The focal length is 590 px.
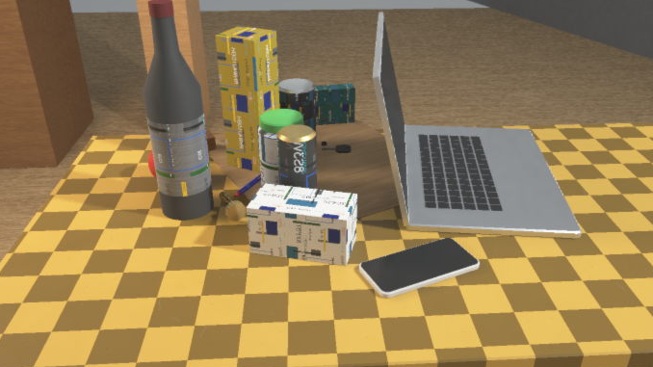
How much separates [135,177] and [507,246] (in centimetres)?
59.3

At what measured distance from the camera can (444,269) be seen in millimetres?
735

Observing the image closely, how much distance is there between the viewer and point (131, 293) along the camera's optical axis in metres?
0.713

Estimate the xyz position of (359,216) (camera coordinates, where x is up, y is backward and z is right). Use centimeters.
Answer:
(-4.8, -85.9, 4.9)

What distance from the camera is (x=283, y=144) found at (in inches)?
30.88

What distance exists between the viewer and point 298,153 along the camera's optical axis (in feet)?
2.575

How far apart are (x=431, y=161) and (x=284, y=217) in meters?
0.350

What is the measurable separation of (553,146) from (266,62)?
1.782ft

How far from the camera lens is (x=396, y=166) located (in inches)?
30.67

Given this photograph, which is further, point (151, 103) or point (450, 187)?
point (450, 187)

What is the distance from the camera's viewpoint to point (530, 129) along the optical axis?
3.735ft

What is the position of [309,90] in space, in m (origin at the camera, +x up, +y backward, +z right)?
(0.156, -0.986, -0.028)

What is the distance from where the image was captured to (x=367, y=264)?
746mm

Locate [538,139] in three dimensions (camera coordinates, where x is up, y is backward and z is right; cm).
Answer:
(8.3, -109.9, 39.9)

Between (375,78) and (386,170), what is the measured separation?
11.21 inches

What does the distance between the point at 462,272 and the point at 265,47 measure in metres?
0.448

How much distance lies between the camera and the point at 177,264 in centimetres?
76.3

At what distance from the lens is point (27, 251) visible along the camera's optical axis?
0.790 m

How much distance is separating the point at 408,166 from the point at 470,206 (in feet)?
0.501

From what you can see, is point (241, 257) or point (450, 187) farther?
point (450, 187)
